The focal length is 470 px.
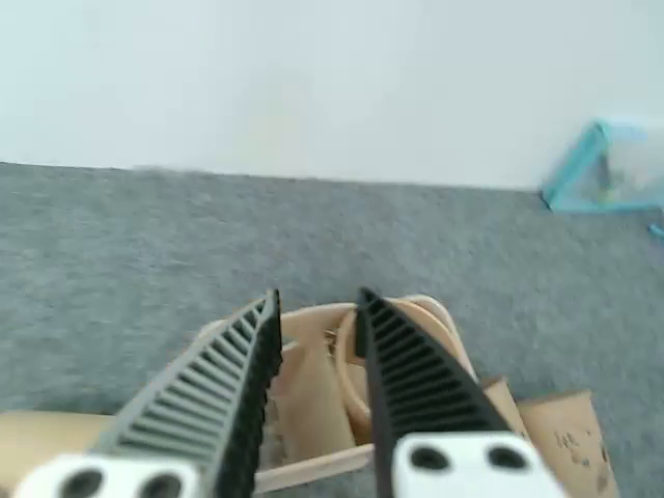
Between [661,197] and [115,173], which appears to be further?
[661,197]

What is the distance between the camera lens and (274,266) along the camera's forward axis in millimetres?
459

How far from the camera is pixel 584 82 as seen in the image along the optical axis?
1.636 ft

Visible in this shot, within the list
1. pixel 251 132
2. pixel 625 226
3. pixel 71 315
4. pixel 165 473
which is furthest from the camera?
pixel 625 226

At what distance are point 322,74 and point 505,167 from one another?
285 millimetres

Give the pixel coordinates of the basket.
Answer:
[310,389]

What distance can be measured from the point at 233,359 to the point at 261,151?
0.399 meters

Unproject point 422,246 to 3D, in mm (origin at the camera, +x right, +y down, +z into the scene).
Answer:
(104, -5, 530)

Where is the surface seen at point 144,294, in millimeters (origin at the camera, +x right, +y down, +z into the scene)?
(-161, 37, 405)

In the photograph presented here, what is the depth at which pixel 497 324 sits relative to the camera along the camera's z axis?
0.495m

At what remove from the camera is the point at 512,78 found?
0.474m

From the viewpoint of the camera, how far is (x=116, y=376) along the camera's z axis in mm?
360

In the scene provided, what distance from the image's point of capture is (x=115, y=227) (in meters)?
0.435

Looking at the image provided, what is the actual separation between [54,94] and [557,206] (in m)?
0.594

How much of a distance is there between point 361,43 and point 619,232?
477 millimetres

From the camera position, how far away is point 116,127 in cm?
41.9

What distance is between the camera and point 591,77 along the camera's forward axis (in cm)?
49.4

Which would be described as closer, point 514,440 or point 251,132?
point 514,440
